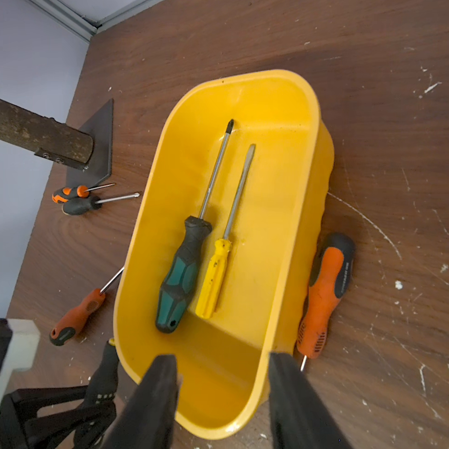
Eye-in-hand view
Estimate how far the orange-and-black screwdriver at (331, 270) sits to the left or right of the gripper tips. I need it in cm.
Probably 8.3 cm to the right.
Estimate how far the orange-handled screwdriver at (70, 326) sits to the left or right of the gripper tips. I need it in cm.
Probably 18.9 cm to the left.
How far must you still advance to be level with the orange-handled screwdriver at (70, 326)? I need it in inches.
Something like 9.3 in.
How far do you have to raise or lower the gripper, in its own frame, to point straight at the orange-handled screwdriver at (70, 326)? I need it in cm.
You'd move 24.4 cm down.
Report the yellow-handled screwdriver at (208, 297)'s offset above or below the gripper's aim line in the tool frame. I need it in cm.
You'd move 11.8 cm down.
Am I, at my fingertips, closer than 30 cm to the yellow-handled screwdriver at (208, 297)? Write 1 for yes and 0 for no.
1
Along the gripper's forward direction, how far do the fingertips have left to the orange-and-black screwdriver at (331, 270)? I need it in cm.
The orange-and-black screwdriver at (331, 270): 10.9 cm.
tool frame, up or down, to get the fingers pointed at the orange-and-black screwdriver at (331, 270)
It's down in the gripper's frame.
